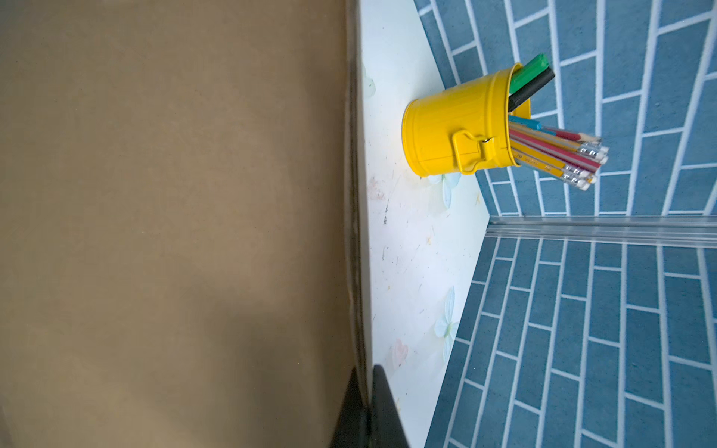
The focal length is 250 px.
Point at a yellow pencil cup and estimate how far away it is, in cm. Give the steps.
Position in the image: (454, 129)
Opposite edges: (402, 137), (507, 116)
Size in the image = √((507 − 402)² + (137 − 116)²) = 107 px
Real size ≈ 11.3 cm
Depth = focal length × real size ÷ size in the image = 250 × 11.3 ÷ 107 = 26.4 cm
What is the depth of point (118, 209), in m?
0.097
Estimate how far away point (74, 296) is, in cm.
9.1
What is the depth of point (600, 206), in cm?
46.4
